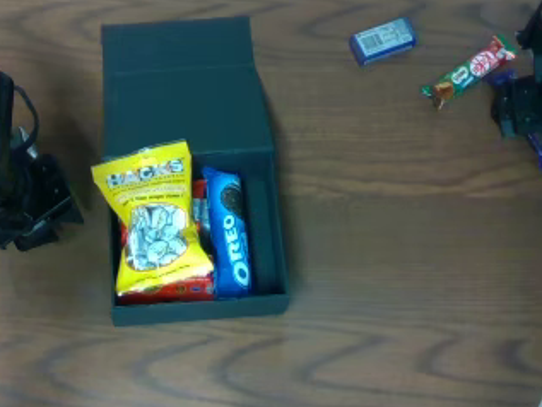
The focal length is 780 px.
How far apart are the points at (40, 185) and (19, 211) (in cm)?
3.9
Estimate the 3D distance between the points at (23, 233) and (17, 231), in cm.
0.6
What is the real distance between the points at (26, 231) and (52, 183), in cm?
5.7
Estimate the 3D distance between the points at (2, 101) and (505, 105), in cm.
57.8
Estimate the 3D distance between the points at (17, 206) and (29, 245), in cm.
7.2
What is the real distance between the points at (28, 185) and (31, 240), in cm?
7.4
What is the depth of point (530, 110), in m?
0.909
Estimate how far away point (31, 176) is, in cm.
80.5
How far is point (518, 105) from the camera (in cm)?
90.8
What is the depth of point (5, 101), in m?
0.767
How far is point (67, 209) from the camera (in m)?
0.832
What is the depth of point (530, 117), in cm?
91.0
